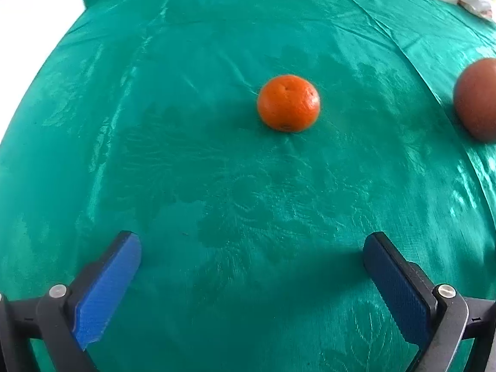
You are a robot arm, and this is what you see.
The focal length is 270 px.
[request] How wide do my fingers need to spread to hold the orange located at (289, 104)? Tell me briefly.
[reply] roughly 34 mm
